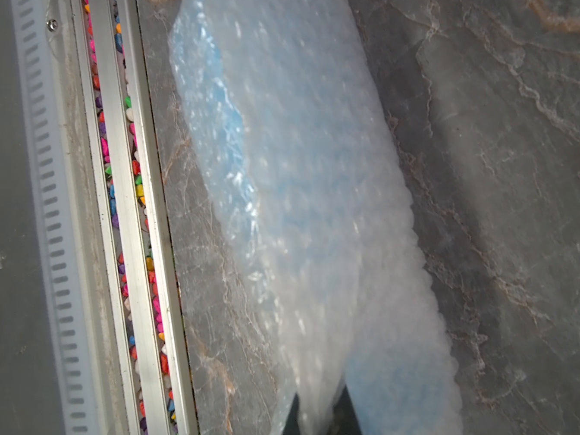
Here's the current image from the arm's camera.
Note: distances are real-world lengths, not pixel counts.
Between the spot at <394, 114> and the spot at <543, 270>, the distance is 4.5 inches.
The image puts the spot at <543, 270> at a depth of 5.6 inches.
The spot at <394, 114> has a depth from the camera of 6.7 inches.
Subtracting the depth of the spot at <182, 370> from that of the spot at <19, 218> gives 2.5 inches.
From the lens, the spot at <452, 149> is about 6.3 inches away.
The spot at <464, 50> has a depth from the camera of 6.2 inches.
